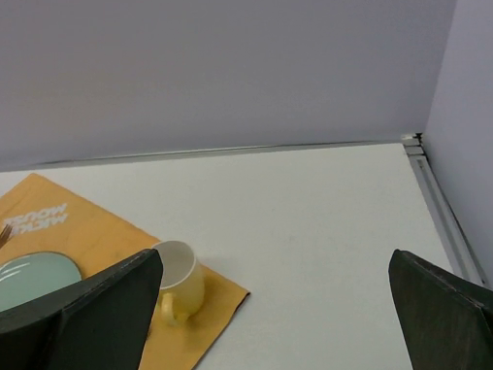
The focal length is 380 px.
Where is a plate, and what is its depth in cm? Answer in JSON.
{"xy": [33, 275], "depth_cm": 62.4}
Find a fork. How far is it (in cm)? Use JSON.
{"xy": [7, 231], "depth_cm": 70.9}
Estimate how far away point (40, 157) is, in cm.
85.8
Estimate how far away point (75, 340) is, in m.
0.088
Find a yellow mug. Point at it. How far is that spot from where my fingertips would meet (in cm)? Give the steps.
Where the fingertips would meet: pixel (272, 257), depth ≈ 14.9 cm
Yellow mug: pixel (181, 289), depth ≈ 49.6 cm
Ahead = object depth − fingertip depth = 49.6 − 14.9 = 34.7 cm
Right of the fingertips ≈ -11.7 cm
Down from the fingertips ≈ 9.1 cm
Total distance = √(ahead² + right² + down²) = √(34.7² + (-11.7)² + 9.1²) = 37.7 cm
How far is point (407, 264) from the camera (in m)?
0.127
